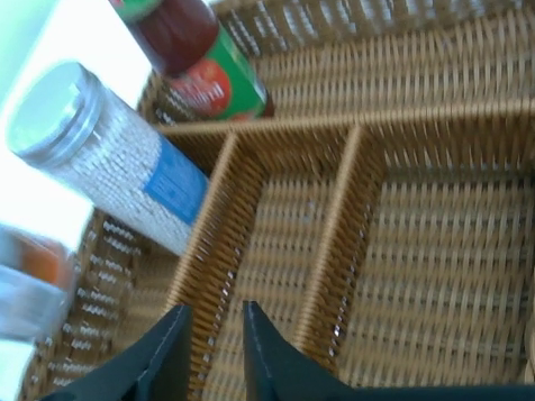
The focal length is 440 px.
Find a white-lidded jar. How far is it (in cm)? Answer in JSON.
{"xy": [73, 128], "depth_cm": 21.1}
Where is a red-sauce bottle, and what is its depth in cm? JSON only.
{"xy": [178, 32], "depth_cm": 26.6}
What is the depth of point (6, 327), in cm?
22.2
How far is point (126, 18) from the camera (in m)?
0.26
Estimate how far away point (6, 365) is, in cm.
41.7
